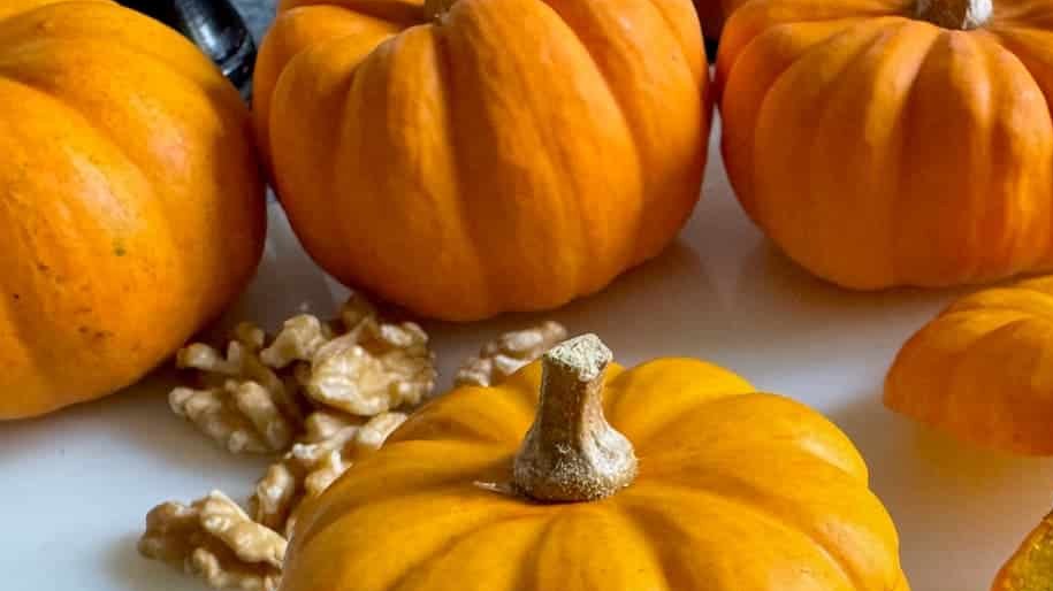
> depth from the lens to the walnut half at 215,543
33.4 centimeters.
